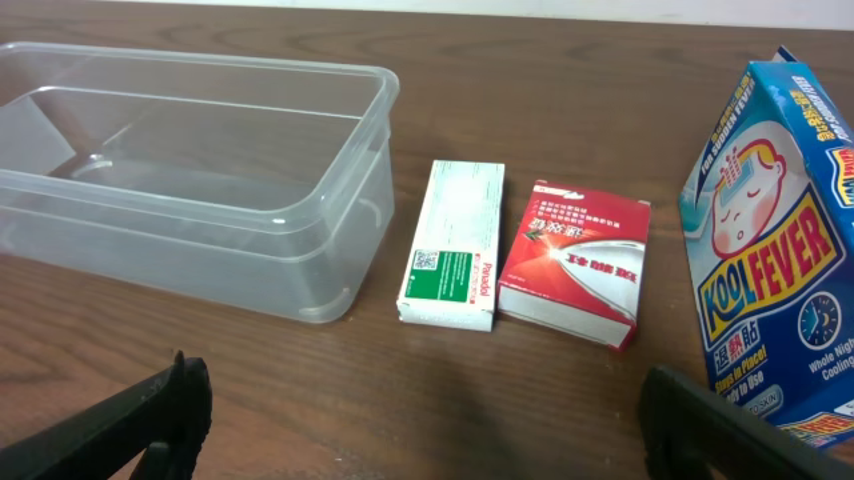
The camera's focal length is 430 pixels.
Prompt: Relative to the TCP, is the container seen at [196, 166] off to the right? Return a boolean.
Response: False

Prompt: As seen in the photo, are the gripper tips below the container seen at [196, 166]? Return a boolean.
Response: True.

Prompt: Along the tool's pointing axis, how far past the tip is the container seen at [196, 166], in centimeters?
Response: About 28.2 cm.

